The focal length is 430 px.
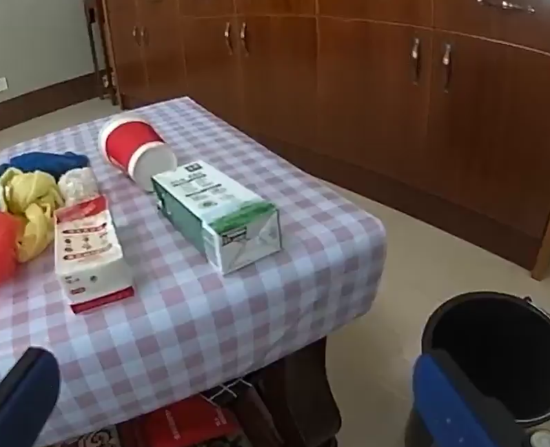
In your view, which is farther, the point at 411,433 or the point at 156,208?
the point at 411,433

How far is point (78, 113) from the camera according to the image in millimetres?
2403

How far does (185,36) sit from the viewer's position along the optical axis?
164.5cm

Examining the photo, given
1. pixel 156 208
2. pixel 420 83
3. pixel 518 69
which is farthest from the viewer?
pixel 420 83

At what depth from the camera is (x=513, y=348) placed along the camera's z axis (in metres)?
0.587

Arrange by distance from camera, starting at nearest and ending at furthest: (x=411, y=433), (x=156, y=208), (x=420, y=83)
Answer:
(x=156, y=208) < (x=411, y=433) < (x=420, y=83)

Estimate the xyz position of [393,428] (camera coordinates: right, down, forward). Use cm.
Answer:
(21.3, 35.1, 65.0)

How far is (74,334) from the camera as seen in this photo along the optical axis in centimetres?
26.0

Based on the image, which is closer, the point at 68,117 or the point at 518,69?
the point at 518,69

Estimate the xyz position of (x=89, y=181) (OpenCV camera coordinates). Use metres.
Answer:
(-0.187, -0.043, 0.395)

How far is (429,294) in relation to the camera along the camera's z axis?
94.1 cm

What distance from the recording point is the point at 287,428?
0.512 m

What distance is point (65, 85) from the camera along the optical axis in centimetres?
252.0

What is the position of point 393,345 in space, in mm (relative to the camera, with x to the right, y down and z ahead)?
(246, 246, 817)

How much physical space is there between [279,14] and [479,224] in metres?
0.885

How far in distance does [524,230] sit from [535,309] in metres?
0.492

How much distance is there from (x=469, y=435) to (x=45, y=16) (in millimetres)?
2967

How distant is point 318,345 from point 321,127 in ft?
3.200

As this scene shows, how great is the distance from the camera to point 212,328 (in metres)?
0.299

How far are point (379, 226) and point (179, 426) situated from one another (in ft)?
1.332

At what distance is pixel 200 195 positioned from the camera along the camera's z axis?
1.098 ft

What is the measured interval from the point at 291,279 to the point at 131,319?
0.124 metres

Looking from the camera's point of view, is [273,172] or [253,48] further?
[253,48]
